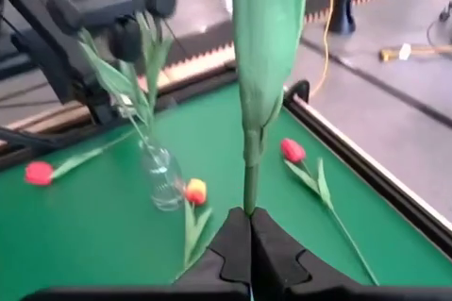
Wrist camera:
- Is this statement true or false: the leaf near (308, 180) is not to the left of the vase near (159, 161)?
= true
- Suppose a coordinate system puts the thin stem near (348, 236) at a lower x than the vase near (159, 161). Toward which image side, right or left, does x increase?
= left
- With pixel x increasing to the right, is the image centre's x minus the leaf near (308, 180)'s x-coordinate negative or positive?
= negative
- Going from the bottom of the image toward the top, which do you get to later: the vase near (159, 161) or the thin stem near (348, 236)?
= the vase
